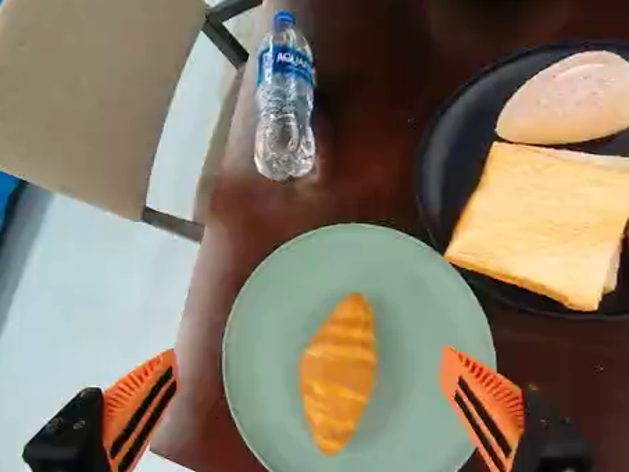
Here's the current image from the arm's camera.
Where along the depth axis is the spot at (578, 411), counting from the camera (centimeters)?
Its depth is about 25.0 centimeters.

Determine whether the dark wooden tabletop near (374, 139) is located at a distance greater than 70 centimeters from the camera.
no

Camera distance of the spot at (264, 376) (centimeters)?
The depth is 32.0 centimeters.

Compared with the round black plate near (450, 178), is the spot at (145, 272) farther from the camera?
yes

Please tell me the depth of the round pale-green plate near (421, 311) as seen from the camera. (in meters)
0.299 meters or so.

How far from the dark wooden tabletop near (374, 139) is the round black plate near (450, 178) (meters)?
Roughly 0.095 meters in a straight line.

